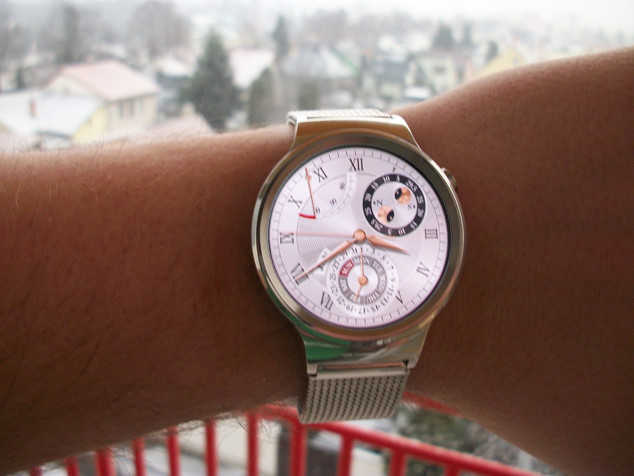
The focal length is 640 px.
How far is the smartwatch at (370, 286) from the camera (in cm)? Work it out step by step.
Opposite edges: (357, 110), (357, 420)
Real size ~ 7.2 cm
Size in the image = 420 - 110 = 310 px
Depth = focal length * real size / size in the image = 640 * 7.2 / 310 = 14.9 cm
